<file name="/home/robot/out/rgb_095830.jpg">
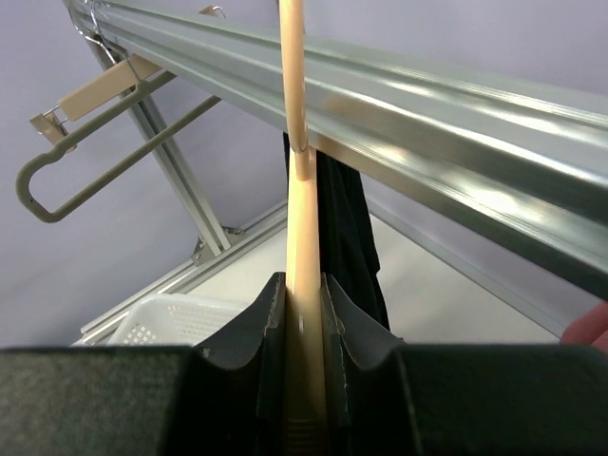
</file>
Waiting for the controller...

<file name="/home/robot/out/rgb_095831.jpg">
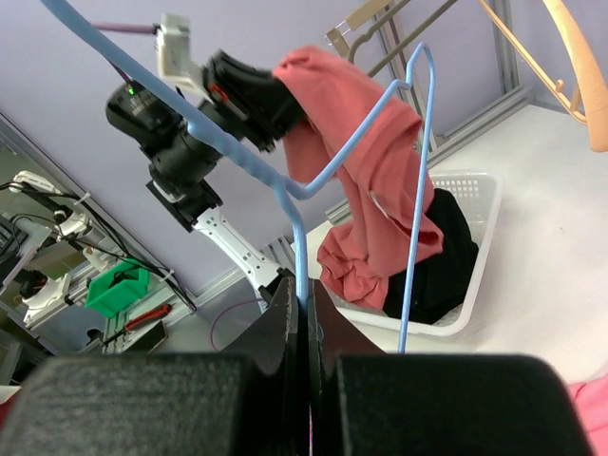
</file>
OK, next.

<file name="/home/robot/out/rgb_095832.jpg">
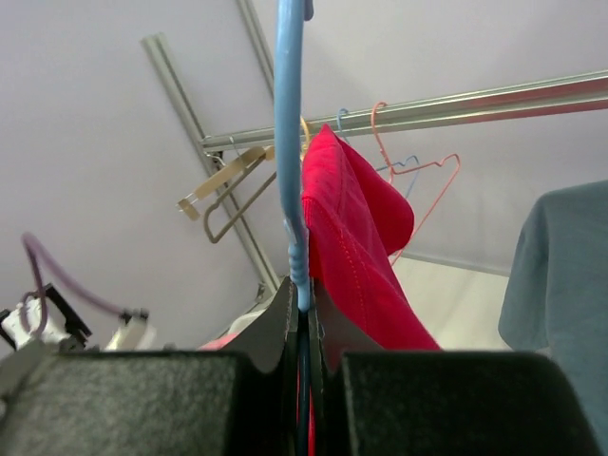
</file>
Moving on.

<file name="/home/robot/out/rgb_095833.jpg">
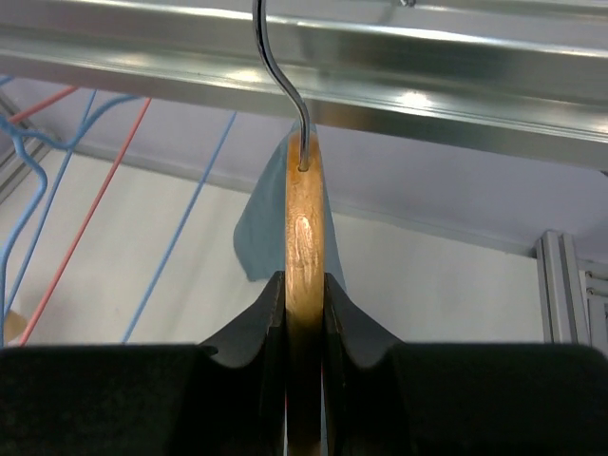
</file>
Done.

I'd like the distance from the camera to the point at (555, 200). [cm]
52.9 cm
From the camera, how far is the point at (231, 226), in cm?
66.3 cm
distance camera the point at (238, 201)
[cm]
69.2 cm
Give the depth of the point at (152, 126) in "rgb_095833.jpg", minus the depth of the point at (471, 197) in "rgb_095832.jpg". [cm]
-17.6 cm
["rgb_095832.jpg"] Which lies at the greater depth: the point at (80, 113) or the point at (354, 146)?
The point at (354, 146)
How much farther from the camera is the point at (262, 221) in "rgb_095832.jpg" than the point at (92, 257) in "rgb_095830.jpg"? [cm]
40.4 cm
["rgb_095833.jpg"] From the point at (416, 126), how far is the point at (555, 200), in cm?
54.2 cm
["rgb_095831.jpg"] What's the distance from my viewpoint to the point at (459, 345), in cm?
58.8 cm
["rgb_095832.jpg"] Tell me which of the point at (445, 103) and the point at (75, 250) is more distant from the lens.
The point at (75, 250)
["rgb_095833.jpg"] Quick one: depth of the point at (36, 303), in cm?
60.0 cm
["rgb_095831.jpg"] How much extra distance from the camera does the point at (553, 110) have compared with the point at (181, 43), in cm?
54.0 cm
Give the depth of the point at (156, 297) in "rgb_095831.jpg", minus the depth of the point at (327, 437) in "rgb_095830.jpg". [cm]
97.0 cm
